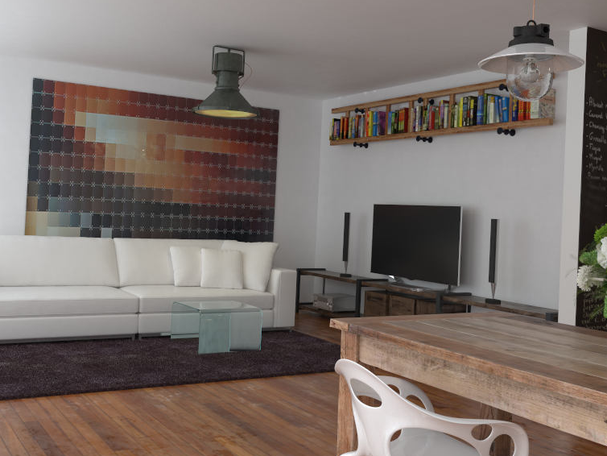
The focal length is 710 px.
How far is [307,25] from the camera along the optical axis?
513 centimetres

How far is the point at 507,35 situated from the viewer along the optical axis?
520cm

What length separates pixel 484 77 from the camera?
21.0ft

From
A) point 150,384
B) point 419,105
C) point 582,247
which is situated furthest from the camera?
point 419,105

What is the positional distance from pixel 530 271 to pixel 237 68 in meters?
2.92

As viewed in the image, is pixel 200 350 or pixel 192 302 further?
pixel 192 302

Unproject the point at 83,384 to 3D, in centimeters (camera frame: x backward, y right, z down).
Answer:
(-440, -136, 97)

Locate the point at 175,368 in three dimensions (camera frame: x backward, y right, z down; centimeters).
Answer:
(-499, -90, 98)

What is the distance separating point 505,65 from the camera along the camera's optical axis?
111 inches

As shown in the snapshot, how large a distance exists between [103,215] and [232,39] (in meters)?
2.51

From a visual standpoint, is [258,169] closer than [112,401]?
No

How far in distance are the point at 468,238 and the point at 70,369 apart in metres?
3.62

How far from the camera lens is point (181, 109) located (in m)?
7.56

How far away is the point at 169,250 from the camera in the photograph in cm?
675

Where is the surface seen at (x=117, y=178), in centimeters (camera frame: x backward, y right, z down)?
(-722, -191, -51)

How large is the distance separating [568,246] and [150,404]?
2973 mm

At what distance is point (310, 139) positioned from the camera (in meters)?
8.48

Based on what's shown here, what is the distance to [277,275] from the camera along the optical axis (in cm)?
667

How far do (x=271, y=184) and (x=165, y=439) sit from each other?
16.2 feet

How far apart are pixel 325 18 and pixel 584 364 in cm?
337

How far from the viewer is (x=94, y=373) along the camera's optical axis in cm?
471

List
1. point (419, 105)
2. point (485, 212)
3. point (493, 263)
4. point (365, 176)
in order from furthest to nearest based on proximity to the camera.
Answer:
1. point (365, 176)
2. point (419, 105)
3. point (485, 212)
4. point (493, 263)

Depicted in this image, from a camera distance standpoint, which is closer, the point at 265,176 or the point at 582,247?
the point at 582,247
